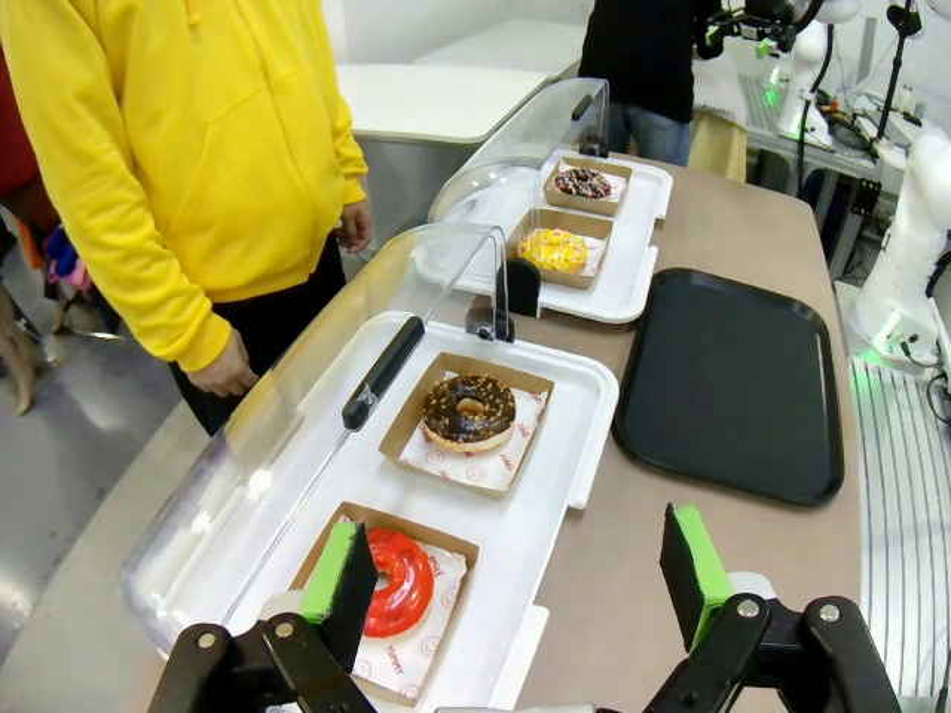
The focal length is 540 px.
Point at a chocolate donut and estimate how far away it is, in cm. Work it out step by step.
Location: (467, 409)
Edge pixels: (424, 413), (514, 413)
Size in the image = 514 − 424 = 90 px
Actual size ≈ 8.9 cm
Distance = focal length × actual size / size in the image = 540 × 8.9 / 90 = 53.4 cm
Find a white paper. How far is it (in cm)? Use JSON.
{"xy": [491, 468], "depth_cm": 50.7}
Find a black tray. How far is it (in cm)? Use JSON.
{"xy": [728, 404], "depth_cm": 55.9}
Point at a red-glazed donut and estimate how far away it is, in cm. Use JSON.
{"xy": [397, 605], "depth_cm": 38.4}
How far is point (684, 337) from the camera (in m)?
0.635
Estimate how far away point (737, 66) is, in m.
1.678
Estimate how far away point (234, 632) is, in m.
0.385
